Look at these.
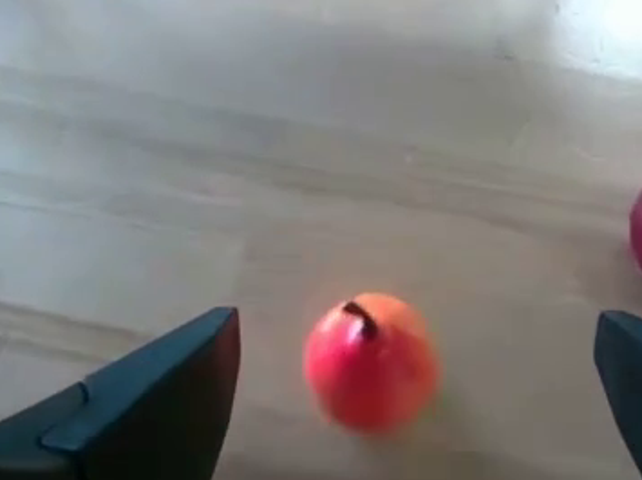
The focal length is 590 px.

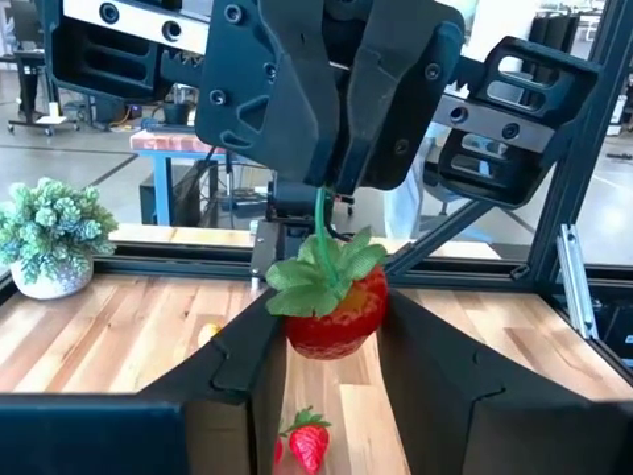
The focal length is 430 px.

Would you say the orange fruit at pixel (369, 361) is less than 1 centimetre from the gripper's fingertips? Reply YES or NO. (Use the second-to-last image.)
NO
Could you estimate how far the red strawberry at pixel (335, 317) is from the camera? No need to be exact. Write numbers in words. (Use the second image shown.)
Ten centimetres
